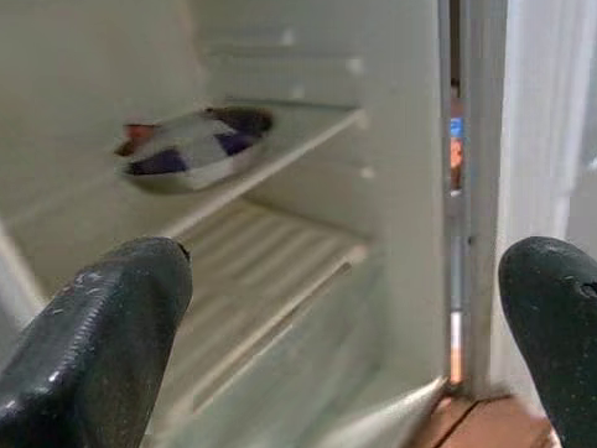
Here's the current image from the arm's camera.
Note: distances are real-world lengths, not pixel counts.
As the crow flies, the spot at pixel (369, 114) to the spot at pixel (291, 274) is 20 cm.
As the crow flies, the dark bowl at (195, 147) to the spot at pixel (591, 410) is 42 cm.
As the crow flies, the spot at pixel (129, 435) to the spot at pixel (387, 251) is 59 cm.
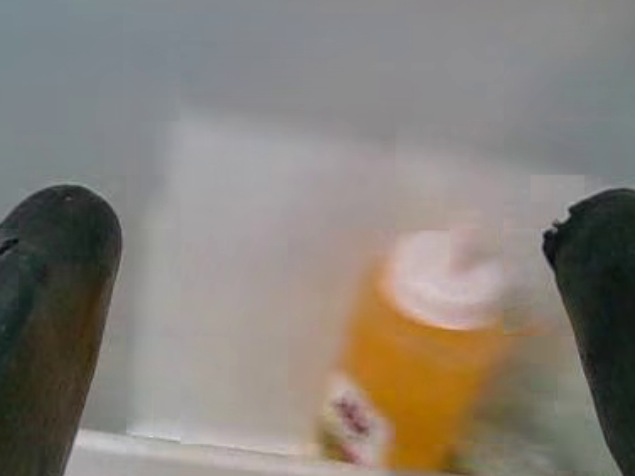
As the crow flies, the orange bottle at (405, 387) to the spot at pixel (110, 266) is 14 cm.
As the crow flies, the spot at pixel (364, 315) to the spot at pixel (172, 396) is 10 cm.
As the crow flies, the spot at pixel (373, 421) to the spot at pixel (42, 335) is 17 cm.
